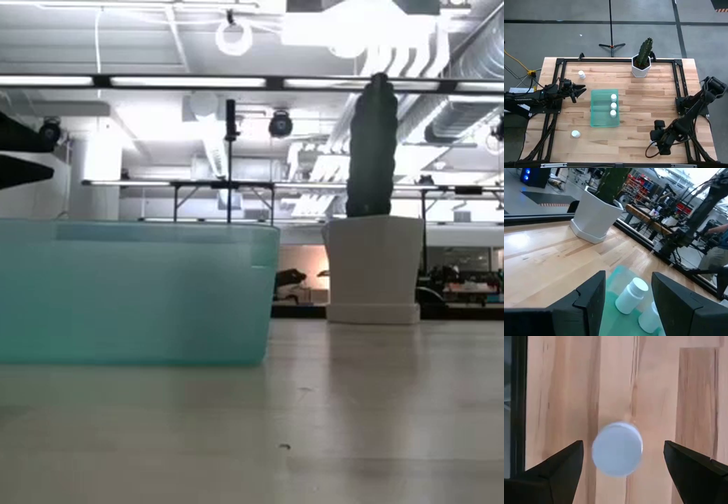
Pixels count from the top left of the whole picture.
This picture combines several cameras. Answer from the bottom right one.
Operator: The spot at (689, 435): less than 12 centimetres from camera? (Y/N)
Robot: N.
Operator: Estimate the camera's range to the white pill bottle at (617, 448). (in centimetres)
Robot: The camera is 10.6 centimetres from the white pill bottle at (617, 448).
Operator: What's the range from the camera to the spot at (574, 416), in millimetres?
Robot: Roughly 180 millimetres.
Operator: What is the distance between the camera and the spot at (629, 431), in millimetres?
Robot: 107 millimetres or so.
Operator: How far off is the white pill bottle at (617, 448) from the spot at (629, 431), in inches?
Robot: It comes to 0.6 inches.
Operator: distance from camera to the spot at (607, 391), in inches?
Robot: Roughly 6.8 inches.
